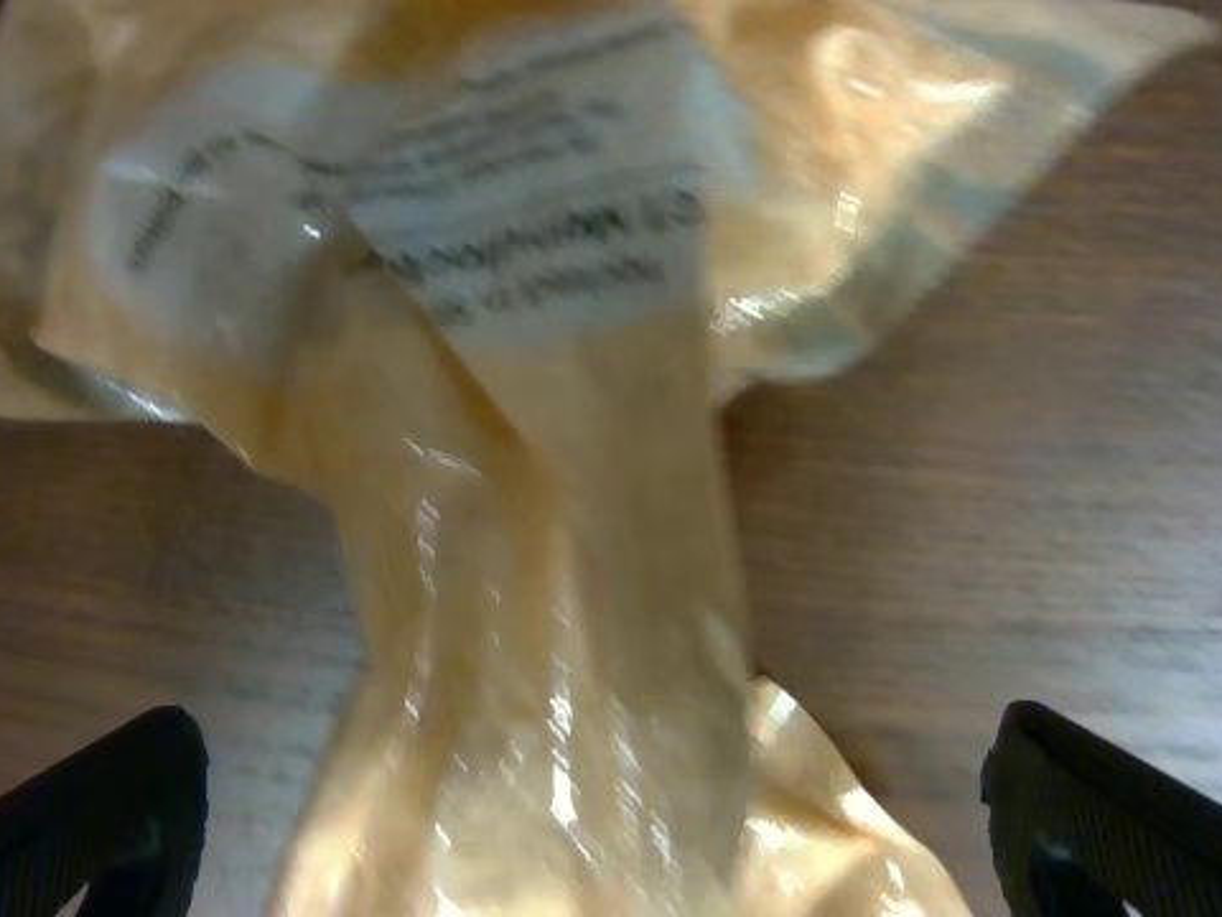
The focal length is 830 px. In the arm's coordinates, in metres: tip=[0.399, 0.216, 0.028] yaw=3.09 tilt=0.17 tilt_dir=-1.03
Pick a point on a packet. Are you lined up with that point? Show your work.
Packet: pixel (411, 238)
Spot straight below the gripper: (643, 601)
Gap right in the picture ≈ -0.028 m
Gap up in the picture ≈ 0.056 m
Picture right, in the arm's axes = (cos(yaw), sin(yaw)) = (cos(3.09), sin(3.09)) = (-0.999, 0.052)
Picture up, in the arm's axes = (-sin(yaw), cos(yaw)) = (-0.052, -0.999)
Move = gap right × picture right + gap up × picture up = -0.028 × (-0.999, 0.052) + 0.056 × (-0.052, -0.999) = (0.025, -0.057) m
Goal = tip + move = (0.399, 0.216) + (0.025, -0.057) = (0.424, 0.159) m
Distance to move = √(0.025² + (-0.057)²) = 0.062 m
Lined up (within 0.02 m)? 0.062 ≥ 0.02, so no
